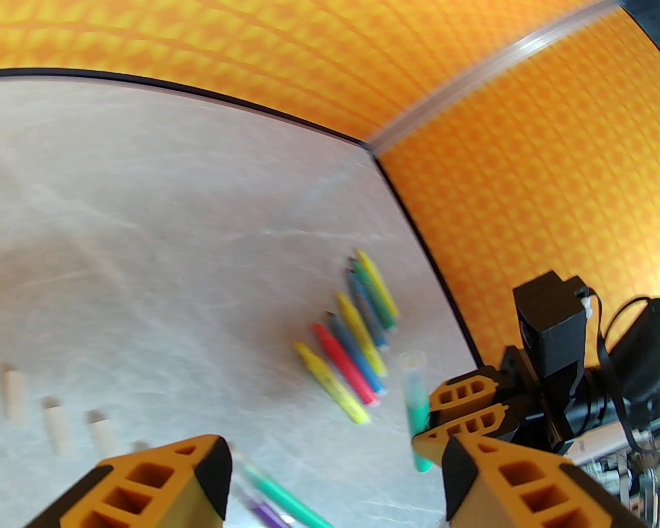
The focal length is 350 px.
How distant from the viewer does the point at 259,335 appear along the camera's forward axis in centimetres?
33.1

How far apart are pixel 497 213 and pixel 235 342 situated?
26.42 inches

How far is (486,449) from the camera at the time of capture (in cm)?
7.6

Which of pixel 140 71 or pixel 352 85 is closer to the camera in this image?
pixel 140 71

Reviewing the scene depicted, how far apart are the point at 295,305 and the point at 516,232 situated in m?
0.585

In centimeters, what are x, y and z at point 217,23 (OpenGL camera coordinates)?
(-14.8, 33.6, -34.2)

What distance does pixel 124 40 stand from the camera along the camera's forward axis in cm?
28.5

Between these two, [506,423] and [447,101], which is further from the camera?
[447,101]

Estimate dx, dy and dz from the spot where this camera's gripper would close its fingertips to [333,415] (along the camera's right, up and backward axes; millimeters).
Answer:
(10, -102, -260)

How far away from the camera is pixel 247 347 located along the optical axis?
315 mm

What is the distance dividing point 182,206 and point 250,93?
30.1cm

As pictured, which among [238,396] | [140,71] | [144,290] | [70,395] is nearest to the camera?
[70,395]

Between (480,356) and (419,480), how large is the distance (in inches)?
18.63

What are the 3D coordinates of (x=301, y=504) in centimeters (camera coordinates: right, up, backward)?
(-2.4, -20.0, -25.5)

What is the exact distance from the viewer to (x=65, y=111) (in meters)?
0.246

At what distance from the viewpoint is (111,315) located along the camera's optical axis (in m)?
0.227

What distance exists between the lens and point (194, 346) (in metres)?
0.273

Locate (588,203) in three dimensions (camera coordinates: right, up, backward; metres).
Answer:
(0.585, 0.167, -0.592)

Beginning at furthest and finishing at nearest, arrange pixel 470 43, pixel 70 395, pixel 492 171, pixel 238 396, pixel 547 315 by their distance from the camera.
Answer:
pixel 492 171, pixel 470 43, pixel 238 396, pixel 70 395, pixel 547 315

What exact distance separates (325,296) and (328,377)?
114 mm

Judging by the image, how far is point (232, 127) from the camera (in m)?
0.451

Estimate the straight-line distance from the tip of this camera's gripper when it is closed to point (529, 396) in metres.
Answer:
0.177

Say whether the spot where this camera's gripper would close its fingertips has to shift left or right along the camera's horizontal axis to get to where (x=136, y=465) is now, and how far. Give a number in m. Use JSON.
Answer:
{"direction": "left", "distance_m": 0.041}

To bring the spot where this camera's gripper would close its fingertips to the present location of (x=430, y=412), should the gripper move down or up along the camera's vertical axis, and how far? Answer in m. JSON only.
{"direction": "down", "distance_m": 0.045}

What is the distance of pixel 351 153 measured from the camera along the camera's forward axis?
2.404 ft

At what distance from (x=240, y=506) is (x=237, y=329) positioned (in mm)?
163

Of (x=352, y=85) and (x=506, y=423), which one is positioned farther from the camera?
(x=352, y=85)
